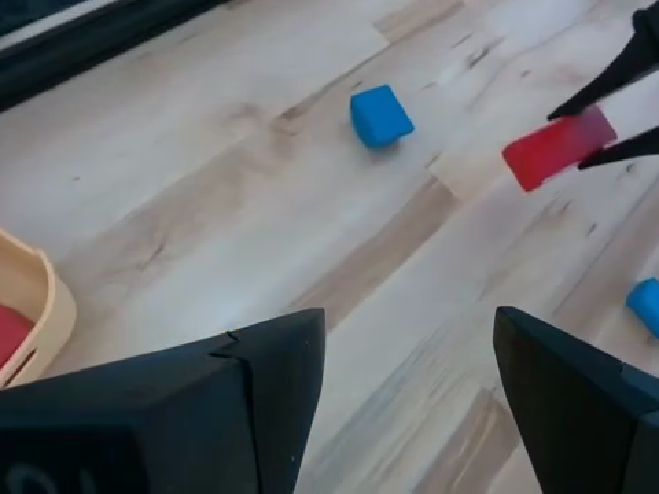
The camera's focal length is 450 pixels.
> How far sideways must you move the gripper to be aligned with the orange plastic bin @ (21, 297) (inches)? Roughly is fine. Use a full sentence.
The horizontal offset in the image from the tool tip to the orange plastic bin @ (21, 297) is 8 inches left.
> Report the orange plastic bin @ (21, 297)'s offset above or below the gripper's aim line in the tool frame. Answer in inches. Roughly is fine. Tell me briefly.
It's 2 inches down.
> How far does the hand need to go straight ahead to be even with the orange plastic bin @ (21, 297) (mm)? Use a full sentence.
For the fingertips to be even with the orange plastic bin @ (21, 297), the arm must advance 111 millimetres.
